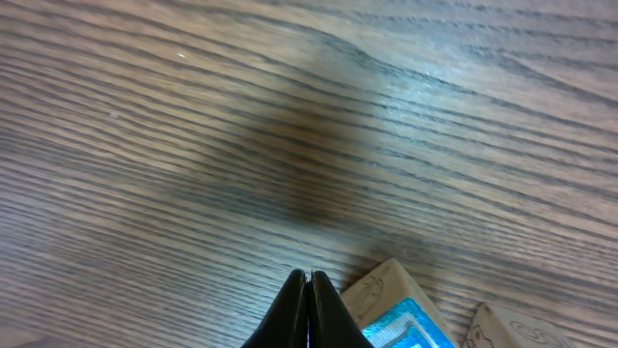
point (294,222) z distance from camera - 13 cm
distance between point (440,290) and point (201,138) - 11 cm
point (435,309) range from camera - 11 cm
